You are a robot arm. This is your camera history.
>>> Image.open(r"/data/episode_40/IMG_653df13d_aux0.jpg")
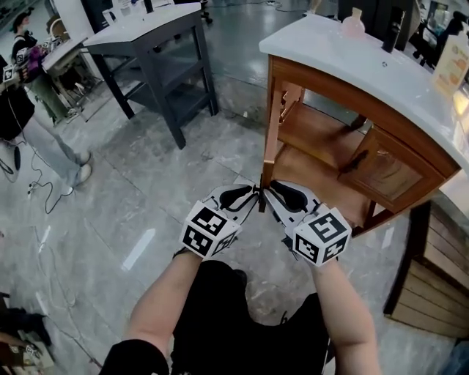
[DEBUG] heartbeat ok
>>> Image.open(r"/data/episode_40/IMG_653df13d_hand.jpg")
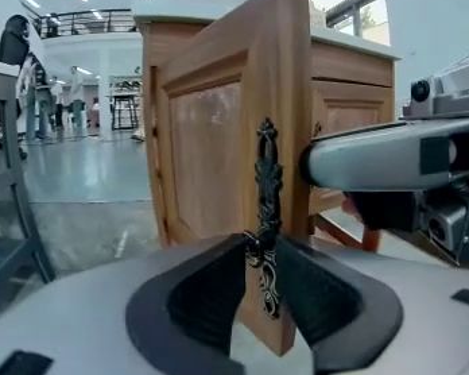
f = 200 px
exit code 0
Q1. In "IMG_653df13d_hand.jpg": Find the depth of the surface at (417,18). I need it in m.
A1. Roughly 1.46 m.

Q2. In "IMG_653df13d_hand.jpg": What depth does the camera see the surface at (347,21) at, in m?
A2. Roughly 2.87 m.

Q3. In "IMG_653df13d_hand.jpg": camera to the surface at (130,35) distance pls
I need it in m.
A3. Roughly 4.57 m.

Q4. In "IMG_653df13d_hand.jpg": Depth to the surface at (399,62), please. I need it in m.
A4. Roughly 2.00 m.

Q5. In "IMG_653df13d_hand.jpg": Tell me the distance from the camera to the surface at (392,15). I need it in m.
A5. Roughly 1.77 m.

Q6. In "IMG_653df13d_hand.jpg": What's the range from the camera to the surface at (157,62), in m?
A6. Roughly 0.27 m.

